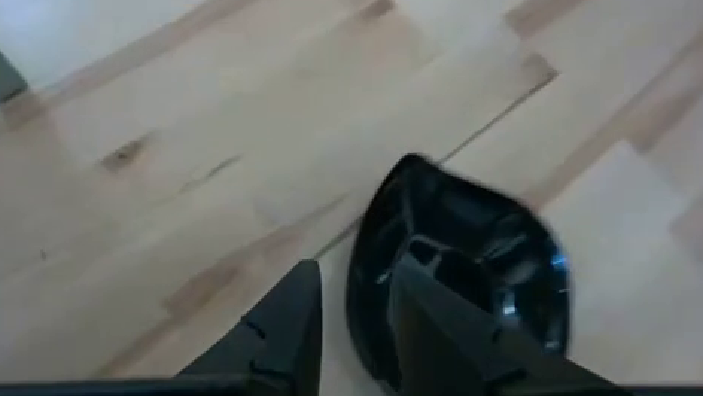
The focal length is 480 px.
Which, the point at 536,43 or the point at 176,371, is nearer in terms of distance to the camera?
the point at 176,371

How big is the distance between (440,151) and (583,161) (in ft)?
0.234

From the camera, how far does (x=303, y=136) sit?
0.215 m

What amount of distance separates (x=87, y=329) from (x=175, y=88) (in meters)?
0.108

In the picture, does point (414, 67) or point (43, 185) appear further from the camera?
point (414, 67)

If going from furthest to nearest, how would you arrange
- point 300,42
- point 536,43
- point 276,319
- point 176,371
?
point 536,43, point 300,42, point 176,371, point 276,319

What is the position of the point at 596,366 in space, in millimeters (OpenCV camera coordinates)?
(100, 69, 203)

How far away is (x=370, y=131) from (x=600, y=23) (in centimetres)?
15.3

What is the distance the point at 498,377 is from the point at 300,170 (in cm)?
15.7

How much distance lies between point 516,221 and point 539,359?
0.121 meters

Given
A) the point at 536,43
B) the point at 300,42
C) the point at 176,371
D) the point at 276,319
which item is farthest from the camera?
the point at 536,43

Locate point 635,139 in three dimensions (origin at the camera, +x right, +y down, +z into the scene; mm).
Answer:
(140, -29, 249)

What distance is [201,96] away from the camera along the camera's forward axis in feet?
0.697

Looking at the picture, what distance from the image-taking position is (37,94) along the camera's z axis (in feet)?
0.649

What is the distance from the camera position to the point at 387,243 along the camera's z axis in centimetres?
18.0

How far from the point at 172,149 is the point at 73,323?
0.078m

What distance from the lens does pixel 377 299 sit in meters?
0.173

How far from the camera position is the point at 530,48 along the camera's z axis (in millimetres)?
257

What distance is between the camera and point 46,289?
17.2 centimetres

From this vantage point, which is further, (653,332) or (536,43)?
(536,43)

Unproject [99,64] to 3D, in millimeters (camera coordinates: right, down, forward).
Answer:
(-114, -60, 208)

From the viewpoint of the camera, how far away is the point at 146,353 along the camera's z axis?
0.564ft

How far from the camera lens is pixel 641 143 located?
0.814 feet
